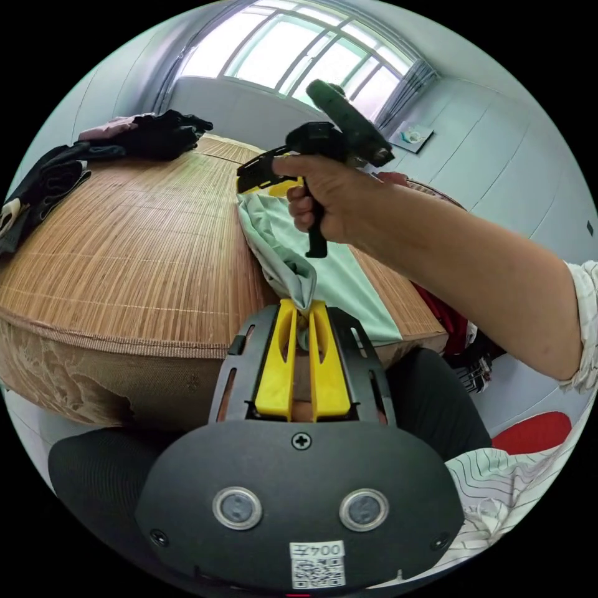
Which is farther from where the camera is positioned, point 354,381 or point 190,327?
point 190,327

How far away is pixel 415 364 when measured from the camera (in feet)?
1.37

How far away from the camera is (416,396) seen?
0.35 m

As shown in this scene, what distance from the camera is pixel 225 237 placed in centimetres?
29.3

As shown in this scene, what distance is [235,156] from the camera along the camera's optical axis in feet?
2.37

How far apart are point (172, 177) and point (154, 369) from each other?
0.53m

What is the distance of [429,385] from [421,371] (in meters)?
0.05

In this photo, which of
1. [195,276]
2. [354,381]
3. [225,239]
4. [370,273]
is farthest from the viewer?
[370,273]

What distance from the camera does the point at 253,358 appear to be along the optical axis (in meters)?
0.08

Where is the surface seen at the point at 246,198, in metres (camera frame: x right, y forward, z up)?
(-0.129, 0.367, 0.255)

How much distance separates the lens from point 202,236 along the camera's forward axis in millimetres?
267

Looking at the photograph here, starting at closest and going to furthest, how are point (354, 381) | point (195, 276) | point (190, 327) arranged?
point (354, 381), point (190, 327), point (195, 276)

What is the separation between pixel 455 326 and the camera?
2.195 feet

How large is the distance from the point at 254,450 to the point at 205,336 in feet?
0.54

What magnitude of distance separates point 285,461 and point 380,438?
0.03 m

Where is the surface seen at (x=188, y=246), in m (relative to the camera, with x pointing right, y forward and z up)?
(-0.179, 0.238, 0.093)

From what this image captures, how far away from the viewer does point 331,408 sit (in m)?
0.06

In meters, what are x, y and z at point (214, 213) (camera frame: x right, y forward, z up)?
(-0.188, 0.327, 0.199)

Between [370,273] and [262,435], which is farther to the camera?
[370,273]

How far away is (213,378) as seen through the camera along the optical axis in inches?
7.09

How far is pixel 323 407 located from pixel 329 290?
0.909ft

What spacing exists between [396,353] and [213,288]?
0.43 m
